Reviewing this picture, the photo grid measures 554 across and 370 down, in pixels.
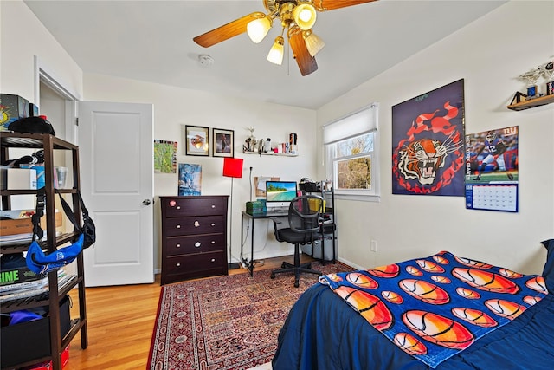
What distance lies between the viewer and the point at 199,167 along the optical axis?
3008mm

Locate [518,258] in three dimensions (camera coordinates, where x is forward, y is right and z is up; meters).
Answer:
(1.54, 1.64, -0.50)

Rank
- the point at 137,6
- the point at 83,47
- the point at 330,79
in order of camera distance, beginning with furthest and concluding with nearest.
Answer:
the point at 330,79
the point at 83,47
the point at 137,6

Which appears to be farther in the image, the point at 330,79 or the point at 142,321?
the point at 330,79

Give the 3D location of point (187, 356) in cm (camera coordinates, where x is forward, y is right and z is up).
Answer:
(147, -58, -111)

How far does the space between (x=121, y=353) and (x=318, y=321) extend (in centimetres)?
139

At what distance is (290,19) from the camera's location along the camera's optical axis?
132 cm

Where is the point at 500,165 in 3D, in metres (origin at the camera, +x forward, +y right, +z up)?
(1.59, 1.58, 0.14)

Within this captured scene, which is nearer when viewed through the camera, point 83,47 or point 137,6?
point 137,6

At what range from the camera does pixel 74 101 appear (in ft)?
7.81

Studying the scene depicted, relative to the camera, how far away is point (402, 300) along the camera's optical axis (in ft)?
3.44

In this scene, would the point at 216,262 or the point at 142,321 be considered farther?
the point at 216,262

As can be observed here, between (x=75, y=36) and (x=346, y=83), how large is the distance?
2741 mm

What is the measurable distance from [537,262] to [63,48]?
13.4 ft

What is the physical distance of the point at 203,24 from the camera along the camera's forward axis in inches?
70.9

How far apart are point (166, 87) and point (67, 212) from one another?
2.15 meters

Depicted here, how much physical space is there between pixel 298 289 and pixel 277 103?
2610 mm

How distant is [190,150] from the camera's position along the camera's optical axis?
2965 millimetres

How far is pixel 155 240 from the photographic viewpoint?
9.21ft

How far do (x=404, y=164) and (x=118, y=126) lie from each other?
10.1 ft

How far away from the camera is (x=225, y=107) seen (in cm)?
317

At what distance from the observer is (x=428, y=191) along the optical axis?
207 cm

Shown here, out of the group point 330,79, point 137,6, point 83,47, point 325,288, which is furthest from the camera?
point 330,79
